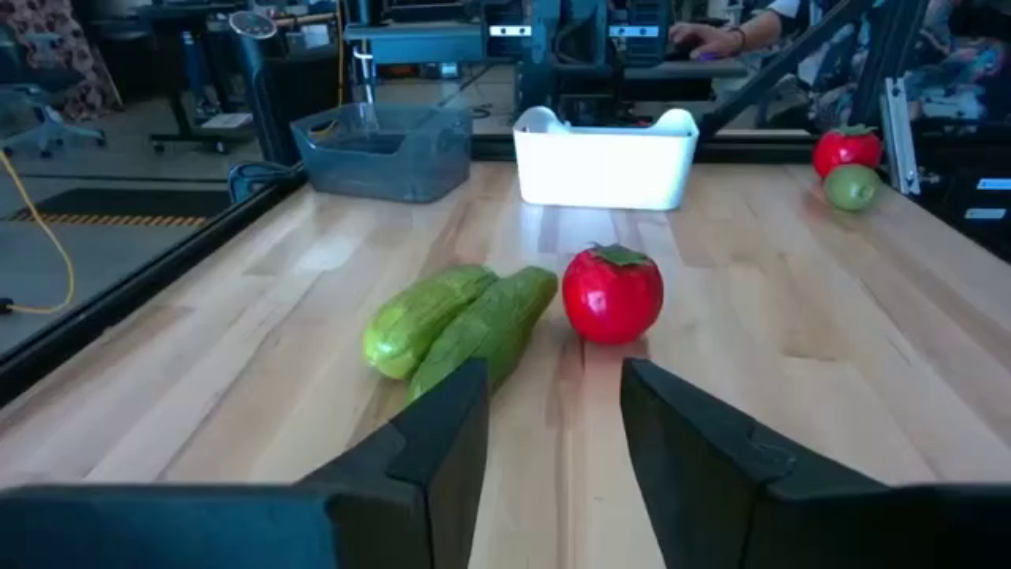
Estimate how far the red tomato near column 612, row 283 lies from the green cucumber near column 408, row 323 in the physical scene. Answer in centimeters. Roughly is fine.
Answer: ~13 centimeters
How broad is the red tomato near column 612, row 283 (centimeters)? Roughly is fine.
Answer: 6 centimeters wide.
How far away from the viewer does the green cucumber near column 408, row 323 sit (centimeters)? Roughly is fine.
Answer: Maybe 32 centimeters.
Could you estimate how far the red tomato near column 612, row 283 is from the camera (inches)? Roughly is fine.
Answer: Estimated at 13 inches.
